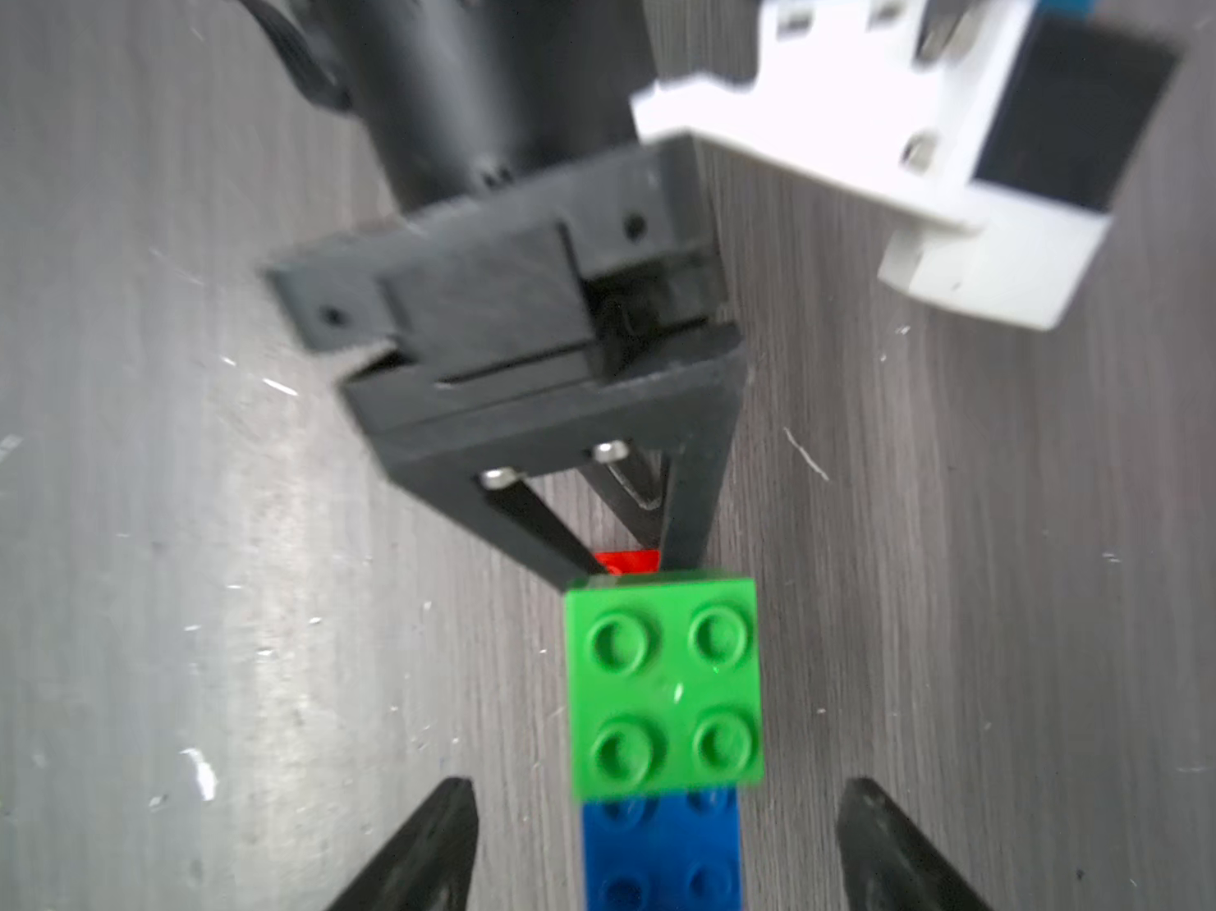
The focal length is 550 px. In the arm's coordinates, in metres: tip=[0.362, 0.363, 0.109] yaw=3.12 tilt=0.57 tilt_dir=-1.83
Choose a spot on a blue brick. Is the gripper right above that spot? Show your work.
Blue brick: pixel (664, 873)
Spot straight below the gripper: (674, 785)
Error right in the picture: about -0.002 m
Error up in the picture: about -0.015 m
Picture right, in the arm's axes = (cos(yaw), sin(yaw)) = (cos(3.12), sin(3.12)) = (-1.000, 0.022)
Picture up, in the arm's axes = (-sin(yaw), cos(yaw)) = (-0.022, -1.000)
Move = error right * picture right + error up * picture up = -0.002 * (-1.000, 0.022) + (-0.015) * (-0.022, -1.000) = (0.002, 0.015) m
Target = tip + move = (0.362, 0.363) + (0.002, 0.015) = (0.364, 0.378) m
Length of the move = sqrt(0.002^2 + 0.015^2) = 0.015 m
Lined up (within 0.02 m)? 0.015 < 0.02, so yes
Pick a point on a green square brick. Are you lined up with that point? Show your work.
Green square brick: pixel (659, 634)
Spot straight below the gripper: (674, 785)
Error right in the picture: about -0.005 m
Error up in the picture: about 0.028 m
Picture right, in the arm's axes = (cos(yaw), sin(yaw)) = (cos(3.12), sin(3.12)) = (-1.000, 0.022)
Picture up, in the arm's axes = (-sin(yaw), cos(yaw)) = (-0.022, -1.000)
Move = error right * picture right + error up * picture up = -0.005 * (-1.000, 0.022) + 0.028 * (-0.022, -1.000) = (0.004, -0.028) m
Target = tip + move = (0.362, 0.363) + (0.004, -0.028) = (0.366, 0.335) m
Length of the move = sqrt(0.004^2 + (-0.028)^2) = 0.028 m
Lined up (within 0.02 m)? 0.028 >= 0.02, so no
